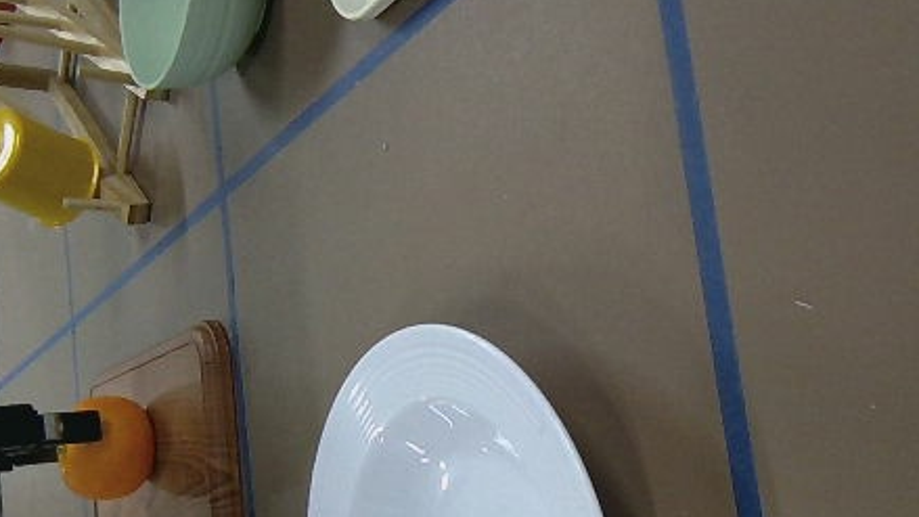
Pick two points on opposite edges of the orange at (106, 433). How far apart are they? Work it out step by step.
True size: about 7.4 cm
Endpoints: (106, 396), (106, 499)
Apparent size = 499 - 396 = 103 px
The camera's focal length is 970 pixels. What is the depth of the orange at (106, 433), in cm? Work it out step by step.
Depth = focal length * true size / apparent size = 970 * 7.4 / 103 = 69.7 cm
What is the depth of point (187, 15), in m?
0.523
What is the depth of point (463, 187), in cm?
42.5
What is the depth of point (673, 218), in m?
0.328
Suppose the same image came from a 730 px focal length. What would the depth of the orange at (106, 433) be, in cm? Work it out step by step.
Depth = focal length * true size / apparent size = 730 * 7.4 / 103 = 52.4 cm
